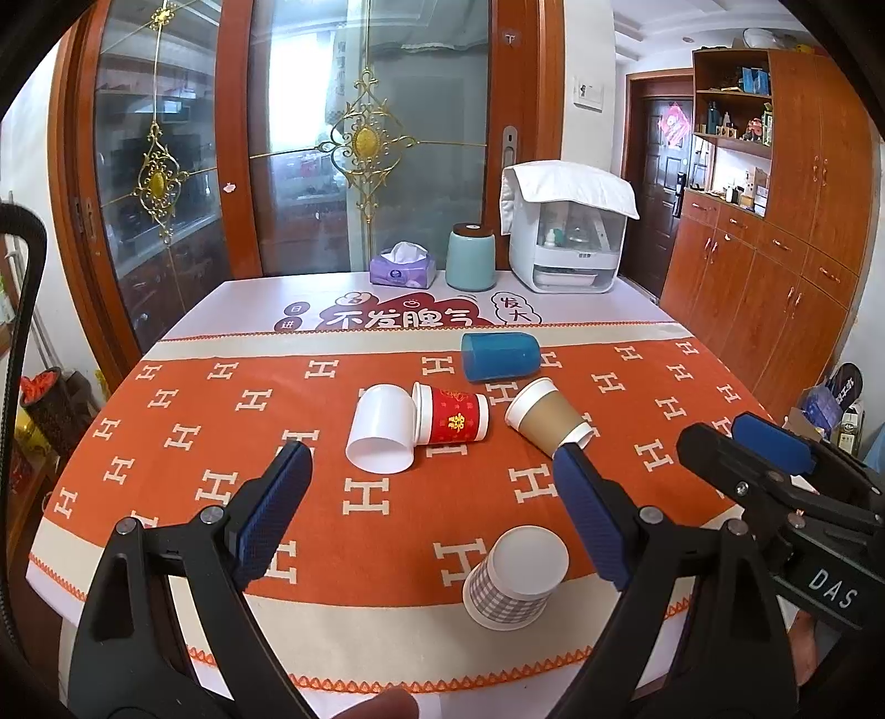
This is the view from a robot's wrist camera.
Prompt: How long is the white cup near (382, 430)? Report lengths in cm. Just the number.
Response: 9.9

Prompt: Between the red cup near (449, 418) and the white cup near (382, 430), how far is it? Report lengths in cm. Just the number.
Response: 7.1

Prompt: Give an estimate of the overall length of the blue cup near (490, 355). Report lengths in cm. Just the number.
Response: 11.1

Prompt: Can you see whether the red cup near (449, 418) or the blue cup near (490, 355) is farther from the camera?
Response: blue cup

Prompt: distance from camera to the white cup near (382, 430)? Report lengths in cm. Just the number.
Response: 31.8

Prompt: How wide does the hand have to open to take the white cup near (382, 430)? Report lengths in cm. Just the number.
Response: 6.4

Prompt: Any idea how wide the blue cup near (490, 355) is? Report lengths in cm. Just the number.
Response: 6.3

